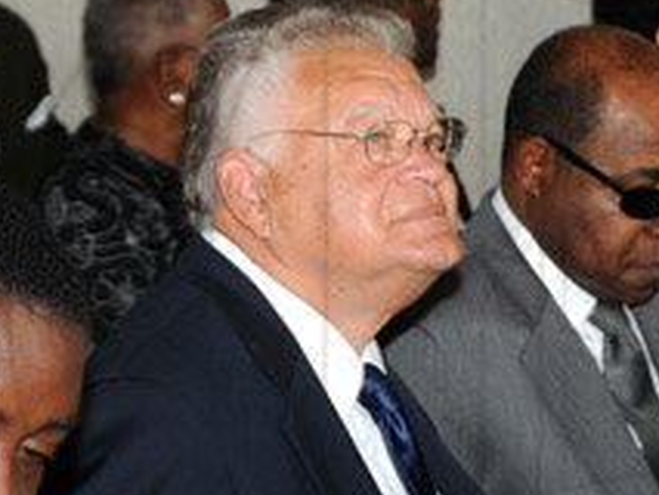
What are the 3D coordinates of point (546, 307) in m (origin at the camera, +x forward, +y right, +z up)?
(2.76, 0.28, -0.08)

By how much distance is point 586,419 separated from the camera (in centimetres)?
270

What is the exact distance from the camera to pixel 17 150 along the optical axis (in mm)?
4970

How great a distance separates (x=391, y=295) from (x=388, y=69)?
0.27 metres

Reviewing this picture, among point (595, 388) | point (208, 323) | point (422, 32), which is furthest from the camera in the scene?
point (422, 32)

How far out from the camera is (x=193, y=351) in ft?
7.17

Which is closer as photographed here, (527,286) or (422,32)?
(527,286)

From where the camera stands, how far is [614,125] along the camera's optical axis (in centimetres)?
285

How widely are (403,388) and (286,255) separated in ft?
0.87

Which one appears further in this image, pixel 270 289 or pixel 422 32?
pixel 422 32

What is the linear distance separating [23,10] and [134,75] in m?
1.78

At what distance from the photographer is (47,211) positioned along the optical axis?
338 centimetres

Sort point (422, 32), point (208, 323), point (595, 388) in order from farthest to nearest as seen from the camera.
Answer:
point (422, 32), point (595, 388), point (208, 323)

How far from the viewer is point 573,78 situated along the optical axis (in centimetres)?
287

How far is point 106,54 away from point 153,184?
0.53 metres

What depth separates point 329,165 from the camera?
2.37m

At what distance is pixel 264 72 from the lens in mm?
2441

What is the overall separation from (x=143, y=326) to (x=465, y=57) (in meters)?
2.79

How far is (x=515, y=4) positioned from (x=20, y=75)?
1189 millimetres

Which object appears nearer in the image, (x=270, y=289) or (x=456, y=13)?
(x=270, y=289)

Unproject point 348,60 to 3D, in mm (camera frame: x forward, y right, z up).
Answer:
(2450, 21, 213)

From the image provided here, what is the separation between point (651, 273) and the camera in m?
2.87

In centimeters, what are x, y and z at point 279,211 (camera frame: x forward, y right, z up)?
(236, -5, 4)
